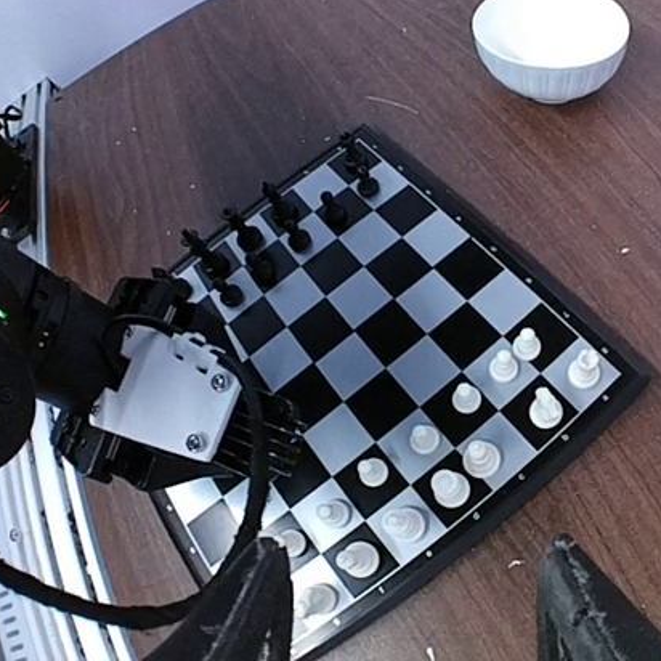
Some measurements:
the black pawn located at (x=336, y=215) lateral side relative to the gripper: left
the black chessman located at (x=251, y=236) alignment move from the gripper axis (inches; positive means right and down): [-4.3, 1.6]
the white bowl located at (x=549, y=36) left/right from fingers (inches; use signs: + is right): 4.8
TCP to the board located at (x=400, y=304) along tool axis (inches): 9.3
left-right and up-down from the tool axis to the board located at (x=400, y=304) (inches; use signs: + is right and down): [-0.2, 2.6]
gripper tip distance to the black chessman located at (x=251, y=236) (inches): 12.3
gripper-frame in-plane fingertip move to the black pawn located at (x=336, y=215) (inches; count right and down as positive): [-1.9, 1.1]
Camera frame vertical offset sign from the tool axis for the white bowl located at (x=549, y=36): up
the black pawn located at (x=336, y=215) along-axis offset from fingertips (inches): 11.5
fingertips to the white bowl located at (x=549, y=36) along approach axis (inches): 16.0
